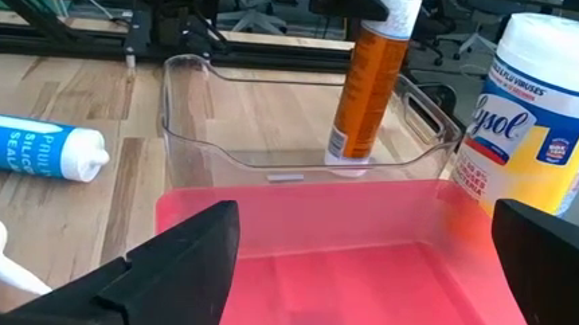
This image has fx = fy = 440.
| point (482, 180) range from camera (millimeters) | 353 |
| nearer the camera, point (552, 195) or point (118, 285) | point (118, 285) |
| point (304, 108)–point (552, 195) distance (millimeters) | 358 |
